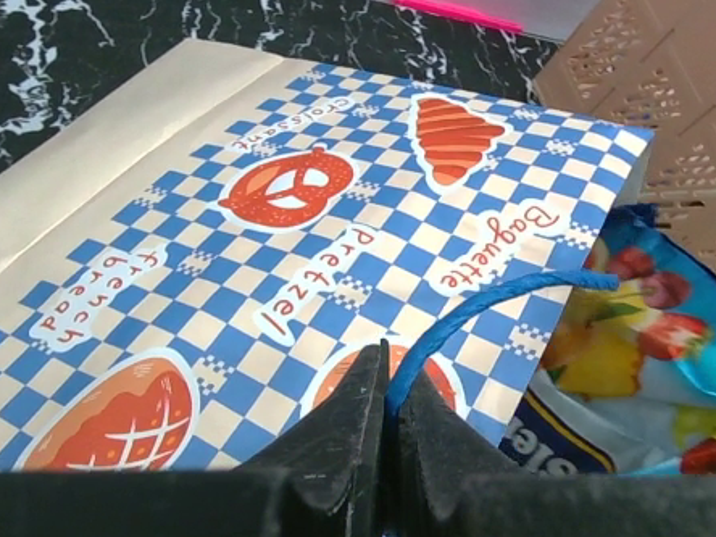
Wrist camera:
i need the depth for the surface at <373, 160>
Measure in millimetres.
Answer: Maybe 261 millimetres.
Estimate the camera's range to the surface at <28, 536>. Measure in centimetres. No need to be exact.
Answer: Close to 3 centimetres.
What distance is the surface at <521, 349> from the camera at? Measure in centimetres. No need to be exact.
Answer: It's 19 centimetres away.
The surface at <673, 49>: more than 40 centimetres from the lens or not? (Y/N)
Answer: Y.
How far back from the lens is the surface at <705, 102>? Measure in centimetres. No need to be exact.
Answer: I'd say 50 centimetres.
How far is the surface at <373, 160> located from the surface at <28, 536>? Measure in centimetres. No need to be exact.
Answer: About 24 centimetres apart.
